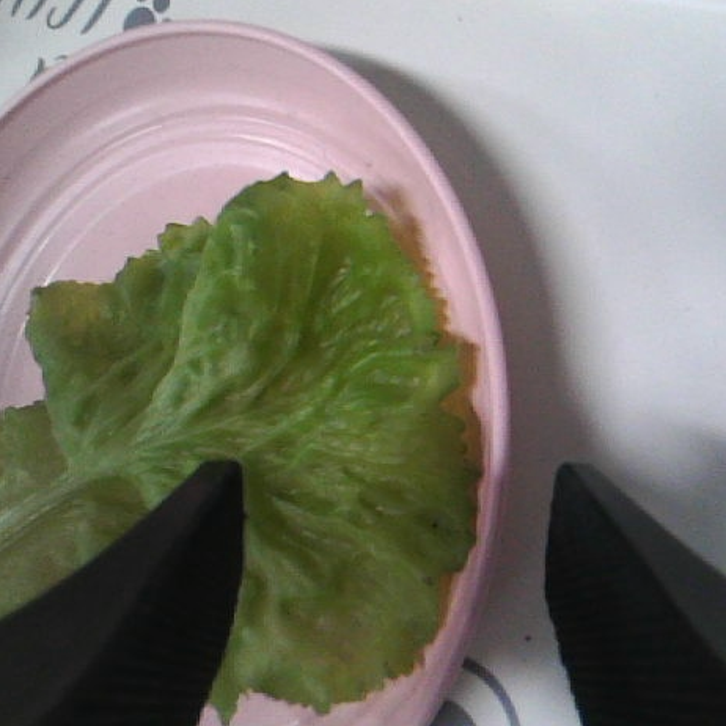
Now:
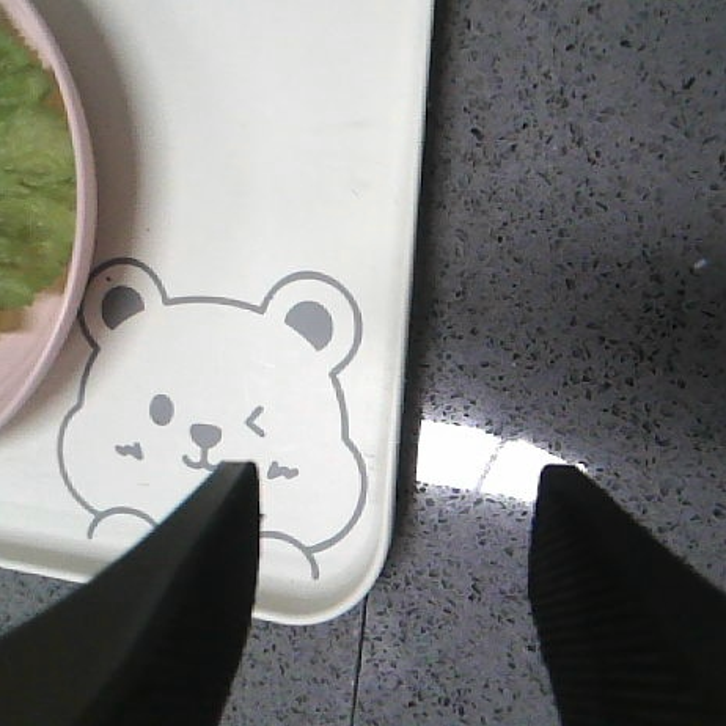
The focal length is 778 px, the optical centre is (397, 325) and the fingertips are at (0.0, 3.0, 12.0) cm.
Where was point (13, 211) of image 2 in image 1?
[337, 535]
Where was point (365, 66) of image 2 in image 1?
out of view
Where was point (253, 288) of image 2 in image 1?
out of view
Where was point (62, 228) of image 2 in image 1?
[397, 591]
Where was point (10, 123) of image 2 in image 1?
[381, 417]
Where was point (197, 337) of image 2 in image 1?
out of view
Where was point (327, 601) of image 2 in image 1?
out of view
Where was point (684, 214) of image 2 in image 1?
out of view
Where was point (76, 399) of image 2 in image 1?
out of view
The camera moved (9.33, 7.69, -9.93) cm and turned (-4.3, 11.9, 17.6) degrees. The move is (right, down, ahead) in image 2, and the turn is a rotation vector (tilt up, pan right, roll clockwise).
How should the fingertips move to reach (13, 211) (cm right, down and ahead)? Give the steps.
In image 1: (337, 535)
Lens distortion: small
With the camera's turn undone = (337, 535) rotated by (4.3, -11.9, -17.6) degrees = (234, 513)
Parallax in y = 513 - 211 = 302 px
Pixels from centre = 513 - 325 = 188 px
Depth = (focal length * move down - pixels from centre * move ahead) / parallax = (778 * 7.69 - 188 * (-9.93)) / 302 = (5982.82 - (-1866.84)) / 302 = 7849.66 / 302 = 26.0 cm
Right of the camera = (x - centre x) * depth / focal length = (13 - 397) * 26.0 / 778 = -12.8 cm
Down from the camera = (y - centre y) * depth / focal length = (211 - 325) * 26.0 / 778 = -3.8 cm
From the fingertips = (right, down, depth) - fingertips = (-12.8, -3.8, 26.0) - (0.0, 3.0, 12.0) = (-12.8, -6.8, 14.0) cm
If I closed now, would that point be between the fingertips? no
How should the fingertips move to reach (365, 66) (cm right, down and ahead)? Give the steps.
In image 1: out of view, so can't triangulate
Depth: about 24.0 cm
Right of the camera = (x - centre x) * depth / focal length = (365 - 397) * 24.0 / 778 = -1.0 cm
Down from the camera = (y - centre y) * depth / focal length = (66 - 325) * 24.0 / 778 = -8.0 cm
From the fingertips = (right, down, depth) - fingertips = (-1.0, -8.0, 24.0) - (0.0, 3.0, 12.0) = (-1.0, -11.0, 12.0) cm
If I closed now, would that point be between the fingertips? no
